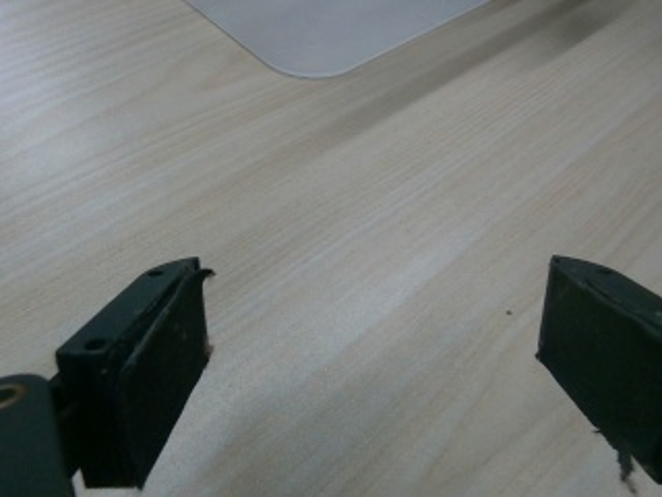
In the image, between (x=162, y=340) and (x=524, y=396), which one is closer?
(x=162, y=340)

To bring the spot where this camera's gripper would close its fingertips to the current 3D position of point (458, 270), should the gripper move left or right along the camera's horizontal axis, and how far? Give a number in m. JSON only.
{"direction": "right", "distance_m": 0.034}

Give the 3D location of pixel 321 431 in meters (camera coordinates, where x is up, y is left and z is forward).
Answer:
(-0.052, 0.003, 0.127)

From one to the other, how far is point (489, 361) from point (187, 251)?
4.23 inches

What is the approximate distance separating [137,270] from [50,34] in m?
0.150

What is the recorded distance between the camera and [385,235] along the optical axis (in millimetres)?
166

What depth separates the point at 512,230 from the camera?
0.171m

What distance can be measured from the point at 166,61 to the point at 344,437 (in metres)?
0.187

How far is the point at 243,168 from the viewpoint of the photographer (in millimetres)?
180

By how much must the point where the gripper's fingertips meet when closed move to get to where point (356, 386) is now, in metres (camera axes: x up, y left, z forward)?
(-0.034, 0.004, 0.021)

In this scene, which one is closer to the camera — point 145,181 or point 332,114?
point 145,181

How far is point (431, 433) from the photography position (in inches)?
5.06

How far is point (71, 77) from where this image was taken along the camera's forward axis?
20.4cm

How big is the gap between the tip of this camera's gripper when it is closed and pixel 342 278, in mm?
43

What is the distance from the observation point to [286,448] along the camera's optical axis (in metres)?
0.124

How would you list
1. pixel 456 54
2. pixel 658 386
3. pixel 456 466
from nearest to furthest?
1. pixel 658 386
2. pixel 456 466
3. pixel 456 54

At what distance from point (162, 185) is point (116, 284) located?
4.4 cm

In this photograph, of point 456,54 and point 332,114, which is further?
point 456,54

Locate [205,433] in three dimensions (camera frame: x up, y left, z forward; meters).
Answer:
(-0.052, 0.035, 0.125)

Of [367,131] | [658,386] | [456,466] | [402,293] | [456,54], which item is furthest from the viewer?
[456,54]

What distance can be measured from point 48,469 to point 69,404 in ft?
0.055

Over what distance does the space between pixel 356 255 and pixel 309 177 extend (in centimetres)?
4.1

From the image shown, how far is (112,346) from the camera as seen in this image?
0.064 meters

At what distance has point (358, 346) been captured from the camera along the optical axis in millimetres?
142

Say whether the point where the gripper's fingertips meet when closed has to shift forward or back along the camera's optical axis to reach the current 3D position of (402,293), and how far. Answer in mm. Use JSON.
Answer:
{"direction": "forward", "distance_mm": 40}

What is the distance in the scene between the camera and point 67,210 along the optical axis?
16.4 centimetres

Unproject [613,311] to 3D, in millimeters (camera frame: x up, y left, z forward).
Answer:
(-11, -47, 74)
